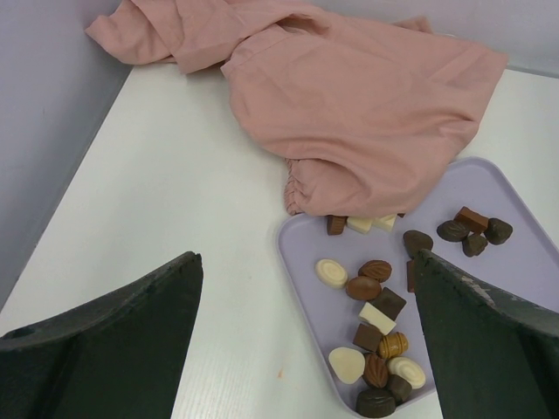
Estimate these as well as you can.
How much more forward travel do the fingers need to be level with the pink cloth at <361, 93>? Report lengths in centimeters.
33.4 cm

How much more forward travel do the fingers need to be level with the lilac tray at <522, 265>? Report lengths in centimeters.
14.6 cm

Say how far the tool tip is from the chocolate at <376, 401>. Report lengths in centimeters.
25.1 cm

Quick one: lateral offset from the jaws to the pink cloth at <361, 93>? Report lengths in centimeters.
6.6 cm right

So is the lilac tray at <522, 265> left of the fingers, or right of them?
right

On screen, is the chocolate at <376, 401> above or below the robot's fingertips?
below

